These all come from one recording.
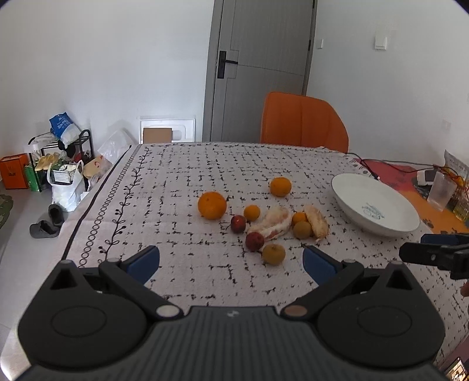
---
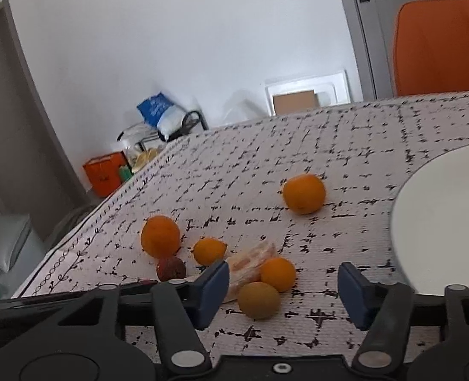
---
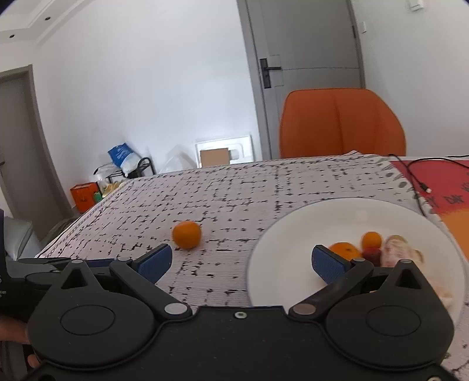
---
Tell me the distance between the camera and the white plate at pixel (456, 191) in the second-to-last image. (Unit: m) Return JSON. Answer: {"value_m": 0.20}
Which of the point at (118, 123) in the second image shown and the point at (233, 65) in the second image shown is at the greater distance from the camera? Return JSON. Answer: {"value": "point at (118, 123) in the second image shown"}
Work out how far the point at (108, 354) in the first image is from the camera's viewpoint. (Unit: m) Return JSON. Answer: {"value_m": 0.04}
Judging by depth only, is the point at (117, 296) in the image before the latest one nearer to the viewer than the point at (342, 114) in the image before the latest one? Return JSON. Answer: {"value": true}
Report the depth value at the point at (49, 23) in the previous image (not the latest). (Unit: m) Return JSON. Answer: {"value_m": 2.00}
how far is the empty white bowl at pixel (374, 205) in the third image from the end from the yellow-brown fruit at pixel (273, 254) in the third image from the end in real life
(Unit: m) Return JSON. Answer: {"value_m": 0.30}
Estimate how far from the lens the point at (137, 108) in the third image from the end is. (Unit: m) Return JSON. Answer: {"value_m": 1.55}
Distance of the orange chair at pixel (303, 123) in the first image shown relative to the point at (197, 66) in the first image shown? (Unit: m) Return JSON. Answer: {"value_m": 1.06}
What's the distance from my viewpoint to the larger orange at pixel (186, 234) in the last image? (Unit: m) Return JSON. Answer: {"value_m": 0.26}
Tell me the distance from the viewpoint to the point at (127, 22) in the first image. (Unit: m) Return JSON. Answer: {"value_m": 1.13}
